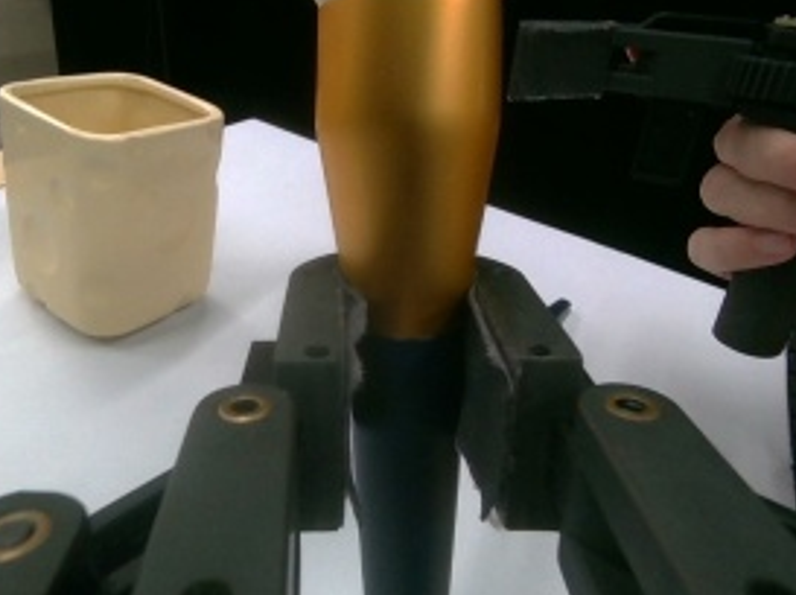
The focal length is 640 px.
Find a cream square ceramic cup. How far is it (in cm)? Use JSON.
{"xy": [112, 141], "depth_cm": 25.8}
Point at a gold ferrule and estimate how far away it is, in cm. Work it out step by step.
Location: (406, 86)
Endpoints: (325, 158), (491, 158)
Apparent span = 491 - 325 = 166 px
True span ≈ 2.0 cm
Distance from the camera = focal length · true span / apparent span = 640 · 2.0 / 166 = 7.7 cm
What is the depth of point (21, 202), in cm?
29.2
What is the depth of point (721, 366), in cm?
39.5
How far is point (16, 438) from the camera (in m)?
0.254
